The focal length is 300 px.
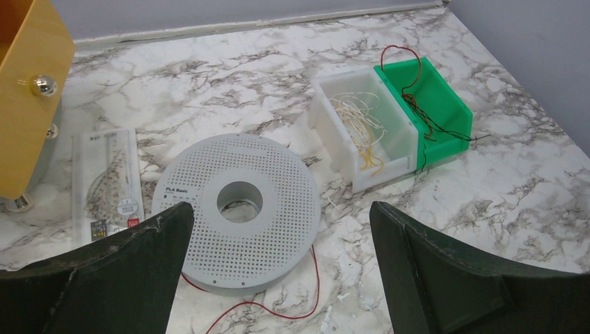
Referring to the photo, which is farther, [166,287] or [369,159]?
[369,159]

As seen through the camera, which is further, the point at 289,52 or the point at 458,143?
the point at 289,52

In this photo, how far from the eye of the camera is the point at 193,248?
1.071 ft

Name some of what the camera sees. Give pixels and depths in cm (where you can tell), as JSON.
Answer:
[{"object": "grey perforated spool", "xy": [240, 208], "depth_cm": 42.9}, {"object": "flat clear packet", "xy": [108, 180]}]

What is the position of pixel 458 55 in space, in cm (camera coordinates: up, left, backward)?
(27.3, -38.1, -70.7)

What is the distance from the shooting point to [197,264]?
1.046 ft

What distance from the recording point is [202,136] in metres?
0.47

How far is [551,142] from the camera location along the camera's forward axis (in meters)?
0.62

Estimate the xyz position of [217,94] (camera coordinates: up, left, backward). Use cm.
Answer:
(13.1, 13.9, -52.1)

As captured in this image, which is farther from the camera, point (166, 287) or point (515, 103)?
point (515, 103)

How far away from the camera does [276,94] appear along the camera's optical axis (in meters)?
0.55

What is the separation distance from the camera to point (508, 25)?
2.357 ft

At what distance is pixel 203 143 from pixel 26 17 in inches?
8.35

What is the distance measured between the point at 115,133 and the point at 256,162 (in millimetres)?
228

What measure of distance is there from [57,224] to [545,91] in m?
0.96

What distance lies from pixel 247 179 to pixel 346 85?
0.785 ft

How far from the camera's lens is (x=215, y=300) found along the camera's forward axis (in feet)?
1.20

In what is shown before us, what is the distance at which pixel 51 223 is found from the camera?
37.5cm
